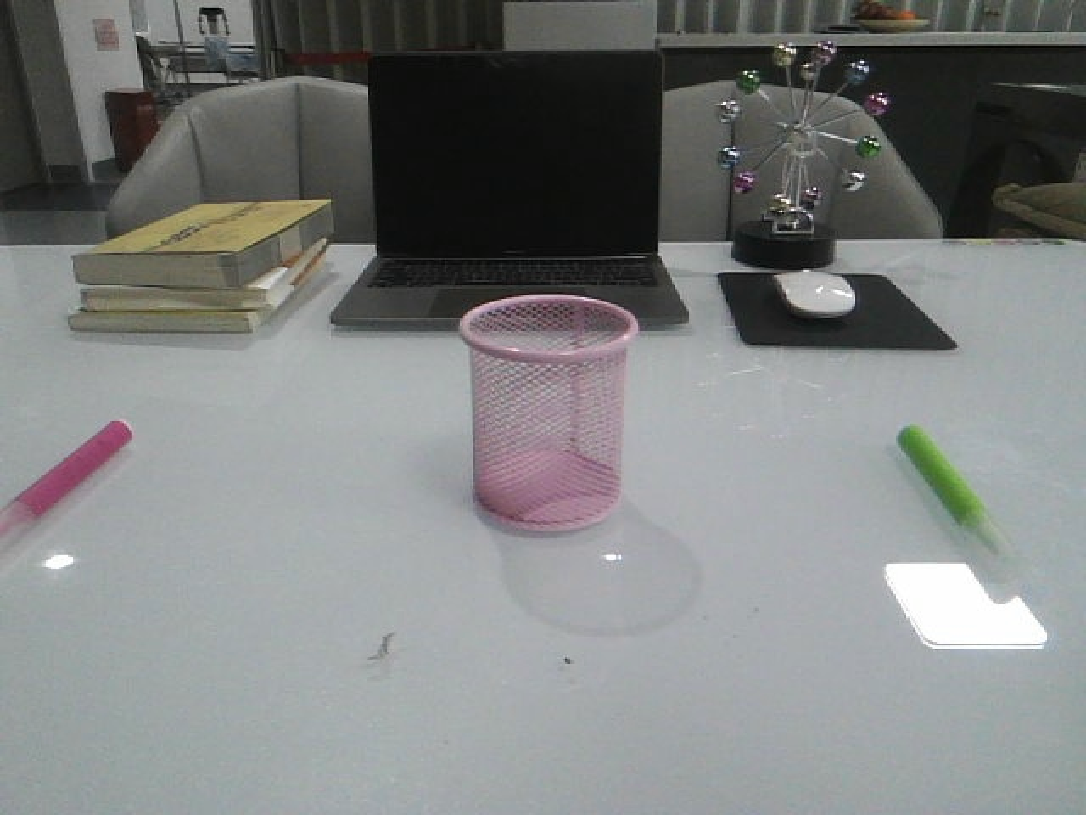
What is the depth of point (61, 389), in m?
0.599
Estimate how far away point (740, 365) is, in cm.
62.8
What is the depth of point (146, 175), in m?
1.144
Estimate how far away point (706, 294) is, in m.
0.792
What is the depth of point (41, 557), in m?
0.407
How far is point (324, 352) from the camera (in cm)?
66.2
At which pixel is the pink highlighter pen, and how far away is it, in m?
(119, 433), 0.497 m
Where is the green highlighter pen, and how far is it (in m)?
(962, 500), 0.414 m
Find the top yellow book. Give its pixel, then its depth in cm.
(223, 248), 68.7 cm
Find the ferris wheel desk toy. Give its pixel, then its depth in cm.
(815, 116), 112.1 cm
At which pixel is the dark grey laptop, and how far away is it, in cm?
(498, 174), 86.9 cm
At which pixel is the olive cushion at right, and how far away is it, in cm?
(1061, 206), 154.8 cm
